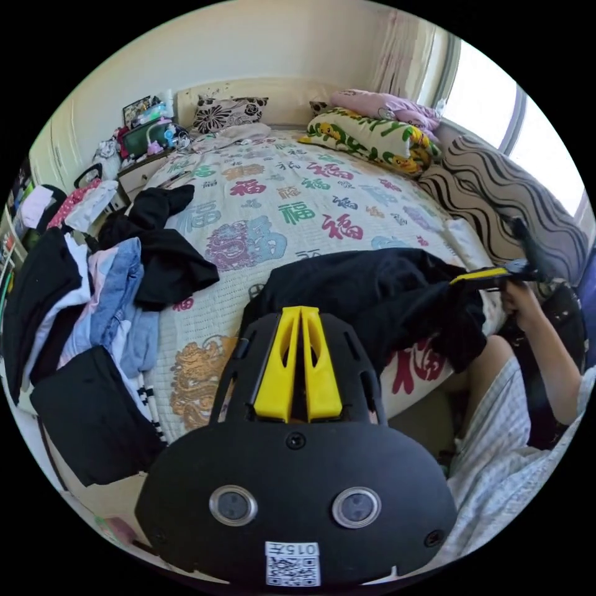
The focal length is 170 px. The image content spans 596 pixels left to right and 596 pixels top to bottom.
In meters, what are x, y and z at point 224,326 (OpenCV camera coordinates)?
(-0.133, 0.039, 0.292)

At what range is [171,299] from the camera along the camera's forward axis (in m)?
0.277

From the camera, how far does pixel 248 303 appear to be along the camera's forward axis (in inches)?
11.92

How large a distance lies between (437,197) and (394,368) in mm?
1097

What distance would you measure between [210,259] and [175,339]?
188 mm

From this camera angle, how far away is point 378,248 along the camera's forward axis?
420 mm

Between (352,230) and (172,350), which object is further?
(352,230)

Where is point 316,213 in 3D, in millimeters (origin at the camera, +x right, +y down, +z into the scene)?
(51, -261, 460)

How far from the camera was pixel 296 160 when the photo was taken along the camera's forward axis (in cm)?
68.8

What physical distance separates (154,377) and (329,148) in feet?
4.765

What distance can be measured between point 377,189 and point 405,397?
776 millimetres

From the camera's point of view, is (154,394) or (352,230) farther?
(352,230)

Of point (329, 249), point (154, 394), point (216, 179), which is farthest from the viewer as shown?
point (216, 179)

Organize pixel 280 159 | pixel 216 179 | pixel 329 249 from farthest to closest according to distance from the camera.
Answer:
pixel 280 159 > pixel 216 179 > pixel 329 249

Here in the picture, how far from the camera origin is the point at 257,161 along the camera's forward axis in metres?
0.670

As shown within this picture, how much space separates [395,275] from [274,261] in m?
0.264

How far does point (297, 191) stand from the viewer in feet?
1.689

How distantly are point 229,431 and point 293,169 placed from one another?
2.774ft

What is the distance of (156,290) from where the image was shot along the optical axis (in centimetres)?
25.5

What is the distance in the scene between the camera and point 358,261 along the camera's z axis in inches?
13.69

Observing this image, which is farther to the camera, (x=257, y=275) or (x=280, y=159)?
(x=280, y=159)

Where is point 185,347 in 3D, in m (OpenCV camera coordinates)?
(-0.200, 0.076, 0.263)

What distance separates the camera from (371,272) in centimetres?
33.4
